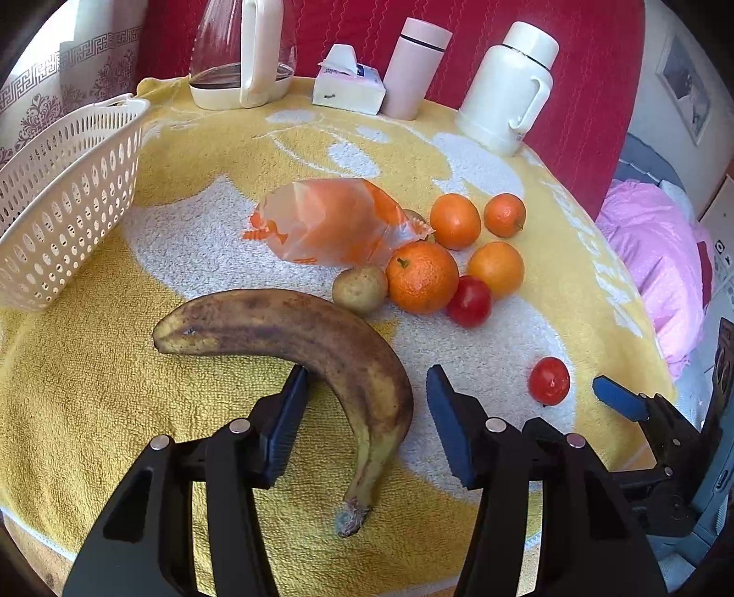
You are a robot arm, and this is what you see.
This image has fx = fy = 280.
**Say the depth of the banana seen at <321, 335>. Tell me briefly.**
It's 10.8 cm away.

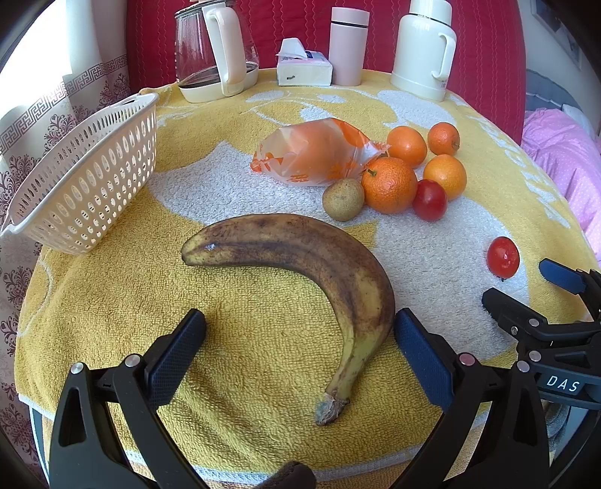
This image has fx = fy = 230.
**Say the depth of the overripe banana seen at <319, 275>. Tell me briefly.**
It's 10.8 cm away.

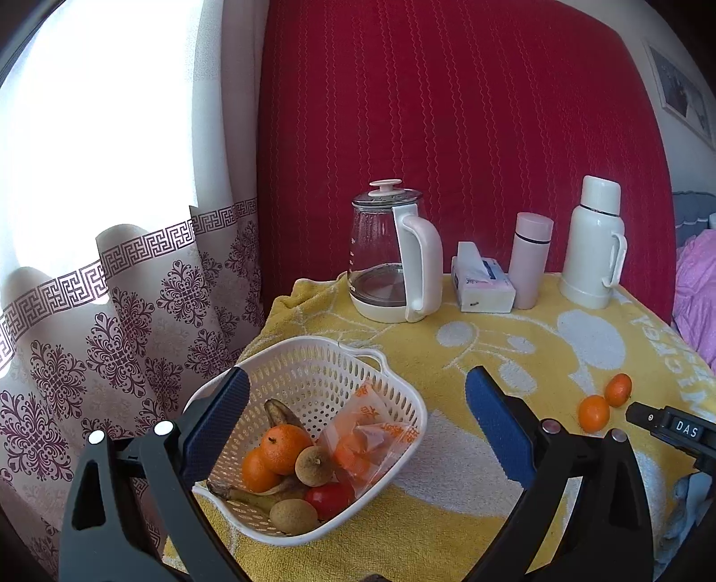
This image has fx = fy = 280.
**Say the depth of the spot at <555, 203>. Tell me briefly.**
It's 68.6 cm away.

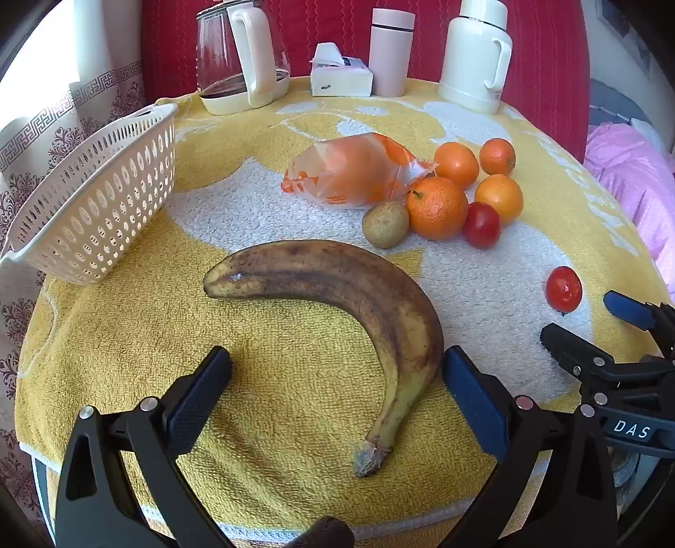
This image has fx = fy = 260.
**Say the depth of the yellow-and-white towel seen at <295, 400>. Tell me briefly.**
It's 10.2 cm away.

